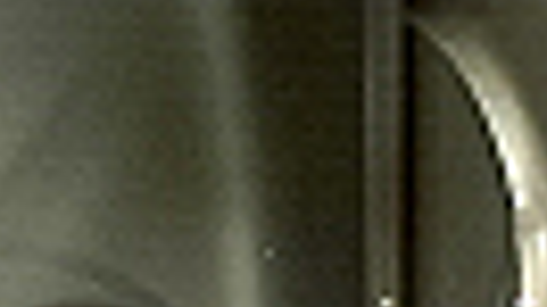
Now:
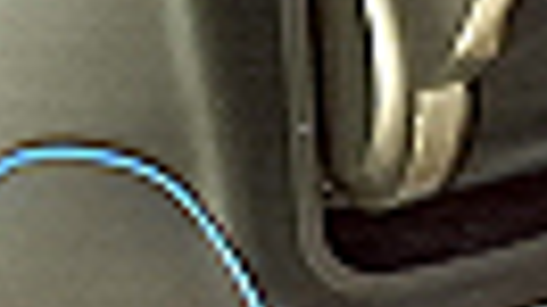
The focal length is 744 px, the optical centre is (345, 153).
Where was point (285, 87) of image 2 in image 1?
[367, 249]
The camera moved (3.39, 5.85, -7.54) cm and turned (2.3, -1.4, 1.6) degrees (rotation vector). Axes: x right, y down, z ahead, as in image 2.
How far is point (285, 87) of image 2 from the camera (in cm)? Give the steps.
Same point in image 1: (367, 249)
Lens distortion: small
Corrected for the turn = (367, 249) rotated by (-2.3, 1.4, -1.6) degrees = (389, 279)
Parallax in y = 279 − 87 = 192 px
Pixels from centre = 279 − 153 = 126 px
Depth = (focal length × move down − pixels from centre × move ahead) / parallax = (744 × 5.85 − 126 × (-7.54)) / 192 = (4352.4 − (-950.04)) / 192 = 5302.44 / 192 = 27.6 cm
